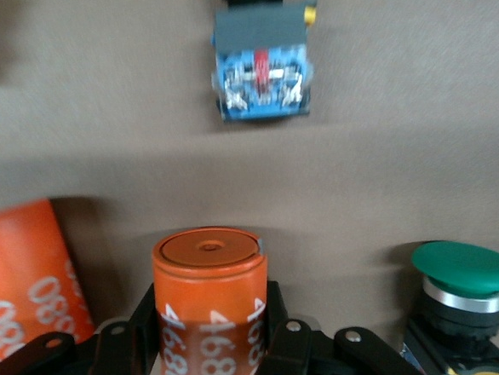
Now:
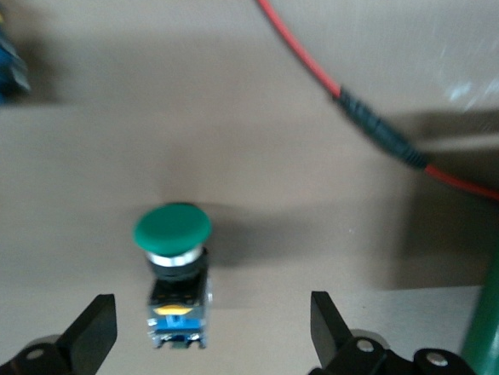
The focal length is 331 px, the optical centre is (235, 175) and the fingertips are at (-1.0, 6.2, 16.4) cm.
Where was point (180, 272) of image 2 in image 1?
[492, 322]
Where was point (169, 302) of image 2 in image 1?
[483, 367]
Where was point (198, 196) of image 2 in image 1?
[462, 234]
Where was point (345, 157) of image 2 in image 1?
out of view
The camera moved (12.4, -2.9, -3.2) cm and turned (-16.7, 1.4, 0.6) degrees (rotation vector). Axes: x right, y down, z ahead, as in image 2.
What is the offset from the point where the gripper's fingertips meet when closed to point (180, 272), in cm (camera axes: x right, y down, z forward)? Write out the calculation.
Match in image 1: (492, 322)
Lens distortion: small
Corrected for the turn = (492, 322) rotated by (16.7, -1.4, -0.6) degrees = (461, 213)
Shift in x = 461 - 180 = 281 px
Pixels from centre = 461 - 235 = 226 px
Depth = (focal length * move right - pixels from centre * move ahead) / shift = (331 * 12.4 - 226 * (-3.2)) / 281 = (4104.4 - (-723.2)) / 281 = 4827.6 / 281 = 17.2 cm
Right of the camera = (x - centre x) * depth / focal length = (180 - 235) * 17.2 / 331 = -2.9 cm
Down from the camera = (y - centre y) * depth / focal length = (272 - 175) * 17.2 / 331 = 5.0 cm
Offset = (right, down, depth) - fingertips = (-2.9, 5.0, 17.2) - (-1.0, 6.2, 16.4) = (-1.9, -1.2, 0.8) cm
Between the fingers? maybe
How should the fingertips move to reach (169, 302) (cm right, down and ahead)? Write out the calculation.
Match in image 1: (483, 367)
Lens distortion: small
Corrected for the turn = (483, 367) rotated by (16.7, -1.4, -0.6) degrees = (446, 250)
Shift in x = 446 - 169 = 277 px
Pixels from centre = 446 - 235 = 211 px
Depth = (focal length * move right - pixels from centre * move ahead) / shift = (331 * 12.4 - 211 * (-3.2)) / 277 = (4104.4 - (-675.2)) / 277 = 4779.6 / 277 = 17.3 cm
Right of the camera = (x - centre x) * depth / focal length = (169 - 235) * 17.3 / 331 = -3.4 cm
Down from the camera = (y - centre y) * depth / focal length = (302 - 175) * 17.3 / 331 = 6.6 cm
Offset = (right, down, depth) - fingertips = (-3.4, 6.6, 17.3) - (-1.0, 6.2, 16.4) = (-2.4, 0.4, 0.9) cm
Between the fingers? maybe
